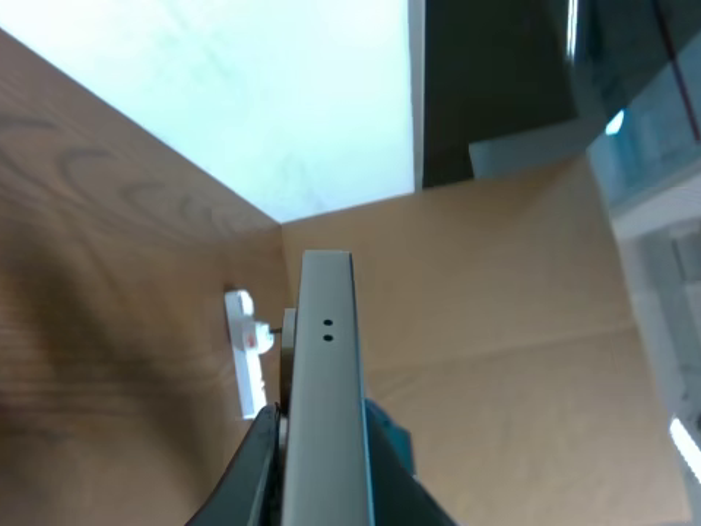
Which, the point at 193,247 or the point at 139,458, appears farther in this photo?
the point at 193,247

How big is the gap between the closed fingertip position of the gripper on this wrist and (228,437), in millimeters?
661

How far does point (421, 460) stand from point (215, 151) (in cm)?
82.2

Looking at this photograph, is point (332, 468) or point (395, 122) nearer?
point (332, 468)

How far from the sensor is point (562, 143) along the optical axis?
3.985 feet

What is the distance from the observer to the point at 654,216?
2846 mm

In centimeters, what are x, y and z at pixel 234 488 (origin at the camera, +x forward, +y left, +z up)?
(6.3, 1.6, -3.0)

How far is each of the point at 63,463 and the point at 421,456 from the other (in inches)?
34.61

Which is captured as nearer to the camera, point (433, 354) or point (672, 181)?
point (433, 354)

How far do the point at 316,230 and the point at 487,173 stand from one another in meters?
0.446

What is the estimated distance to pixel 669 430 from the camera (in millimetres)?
1034

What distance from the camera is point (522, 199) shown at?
3.749 feet

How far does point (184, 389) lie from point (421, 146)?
60.0 centimetres

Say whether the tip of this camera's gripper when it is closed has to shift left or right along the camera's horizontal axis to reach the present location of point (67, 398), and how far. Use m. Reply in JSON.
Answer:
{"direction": "left", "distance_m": 0.236}

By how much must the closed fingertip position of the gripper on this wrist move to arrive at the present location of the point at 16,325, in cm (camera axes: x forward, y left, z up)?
(26.0, 25.4, -1.4)

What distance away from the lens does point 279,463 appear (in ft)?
0.238

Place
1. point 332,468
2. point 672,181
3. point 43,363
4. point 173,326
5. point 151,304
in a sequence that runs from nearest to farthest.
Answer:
point 332,468, point 43,363, point 151,304, point 173,326, point 672,181

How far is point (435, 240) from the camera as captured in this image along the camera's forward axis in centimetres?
116.6

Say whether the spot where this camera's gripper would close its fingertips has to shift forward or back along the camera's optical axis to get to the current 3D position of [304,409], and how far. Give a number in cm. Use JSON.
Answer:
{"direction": "back", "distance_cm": 1.7}

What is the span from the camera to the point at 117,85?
1.689 feet

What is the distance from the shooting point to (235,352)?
768 millimetres

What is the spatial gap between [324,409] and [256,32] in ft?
1.569

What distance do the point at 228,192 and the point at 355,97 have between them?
36.9 cm

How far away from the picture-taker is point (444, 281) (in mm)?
1149

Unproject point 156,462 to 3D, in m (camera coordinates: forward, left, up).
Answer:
(0.501, 0.209, -0.215)

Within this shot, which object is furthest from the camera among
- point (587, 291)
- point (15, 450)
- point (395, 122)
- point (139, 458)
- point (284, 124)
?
point (587, 291)

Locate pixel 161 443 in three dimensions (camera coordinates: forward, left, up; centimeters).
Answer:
(51.7, 21.1, -20.0)
